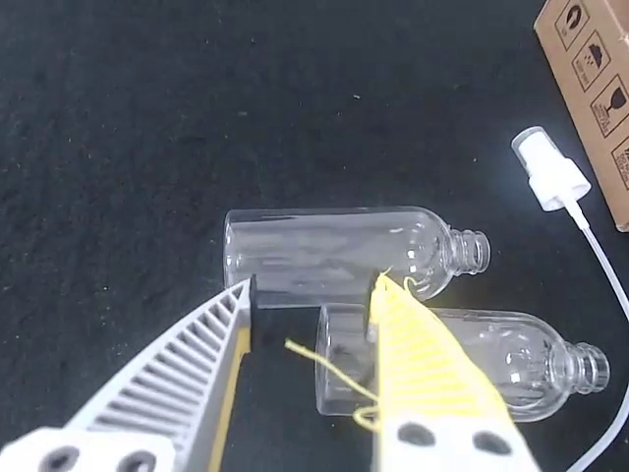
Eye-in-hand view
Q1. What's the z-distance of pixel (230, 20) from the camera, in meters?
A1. Around 0.300 meters.

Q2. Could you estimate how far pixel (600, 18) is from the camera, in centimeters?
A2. Around 24.3 centimeters.

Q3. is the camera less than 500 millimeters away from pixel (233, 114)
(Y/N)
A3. Y.

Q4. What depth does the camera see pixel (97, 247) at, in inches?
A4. Around 8.7 inches.

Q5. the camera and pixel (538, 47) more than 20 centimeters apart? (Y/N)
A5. Y.

